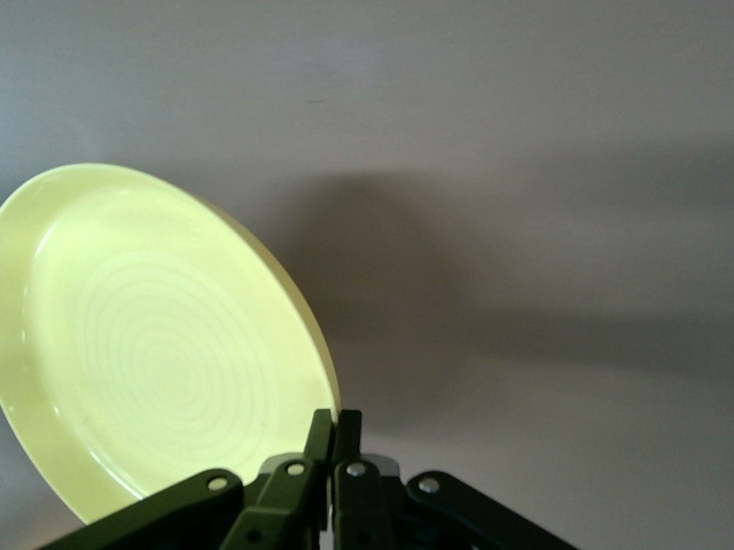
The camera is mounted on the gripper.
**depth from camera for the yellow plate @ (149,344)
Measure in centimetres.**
That's 20.7cm.

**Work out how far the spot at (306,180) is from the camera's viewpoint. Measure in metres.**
About 0.284m.

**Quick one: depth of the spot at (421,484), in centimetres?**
Maybe 11.0cm.

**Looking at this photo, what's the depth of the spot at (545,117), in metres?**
About 0.229m from the camera.

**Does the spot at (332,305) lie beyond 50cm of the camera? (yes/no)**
no

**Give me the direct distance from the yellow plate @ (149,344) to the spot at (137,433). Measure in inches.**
~2.2in

